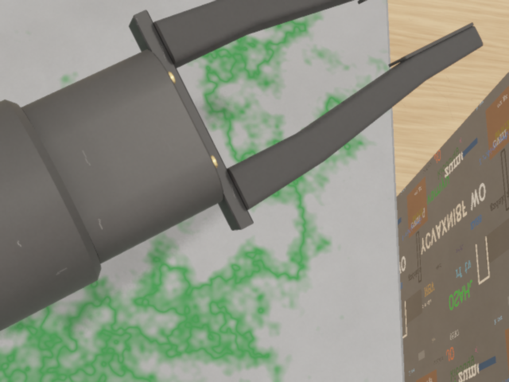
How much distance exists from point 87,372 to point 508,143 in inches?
18.42

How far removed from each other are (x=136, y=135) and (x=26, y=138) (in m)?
0.040

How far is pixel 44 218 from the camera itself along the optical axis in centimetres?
30.8

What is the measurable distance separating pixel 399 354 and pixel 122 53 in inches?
9.29

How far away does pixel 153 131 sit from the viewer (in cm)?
33.5

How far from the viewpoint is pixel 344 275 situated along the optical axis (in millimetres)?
530

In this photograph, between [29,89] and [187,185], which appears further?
[29,89]

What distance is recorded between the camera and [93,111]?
331mm

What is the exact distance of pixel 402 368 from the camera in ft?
1.693

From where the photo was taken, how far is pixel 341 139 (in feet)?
1.187

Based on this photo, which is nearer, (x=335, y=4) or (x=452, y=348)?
(x=335, y=4)

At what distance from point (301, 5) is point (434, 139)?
1.118 m

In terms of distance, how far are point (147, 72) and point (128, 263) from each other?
0.624 ft

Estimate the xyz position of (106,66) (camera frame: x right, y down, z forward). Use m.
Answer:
(-0.086, -0.073, 0.551)

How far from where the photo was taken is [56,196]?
1.013 ft

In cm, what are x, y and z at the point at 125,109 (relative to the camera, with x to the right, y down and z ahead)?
(-4.6, -2.9, 33.3)

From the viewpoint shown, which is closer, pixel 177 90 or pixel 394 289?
pixel 177 90

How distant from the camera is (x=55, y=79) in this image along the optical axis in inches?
21.29

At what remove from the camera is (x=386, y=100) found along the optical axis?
1.208 ft

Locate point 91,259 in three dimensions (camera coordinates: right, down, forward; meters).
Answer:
(-0.056, 0.023, 0.323)

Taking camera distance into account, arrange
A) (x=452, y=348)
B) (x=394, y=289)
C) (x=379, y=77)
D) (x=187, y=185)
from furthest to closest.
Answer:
(x=452, y=348) > (x=394, y=289) > (x=379, y=77) > (x=187, y=185)

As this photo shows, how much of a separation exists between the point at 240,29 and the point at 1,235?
0.119m

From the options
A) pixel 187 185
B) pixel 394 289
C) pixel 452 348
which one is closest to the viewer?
pixel 187 185
